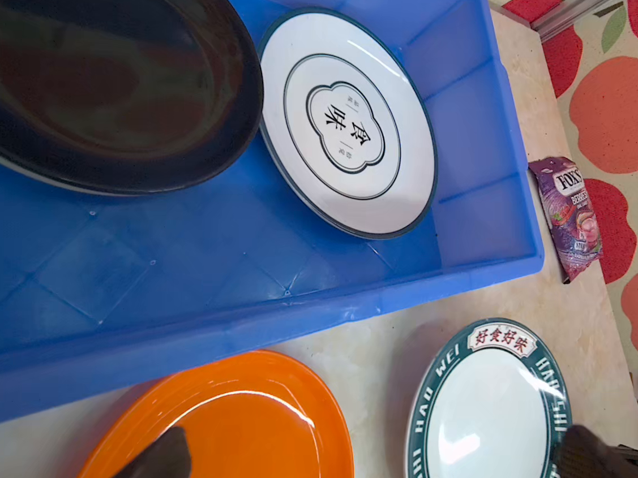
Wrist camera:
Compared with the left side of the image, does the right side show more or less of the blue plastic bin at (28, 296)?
less
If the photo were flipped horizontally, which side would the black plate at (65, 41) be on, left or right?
right
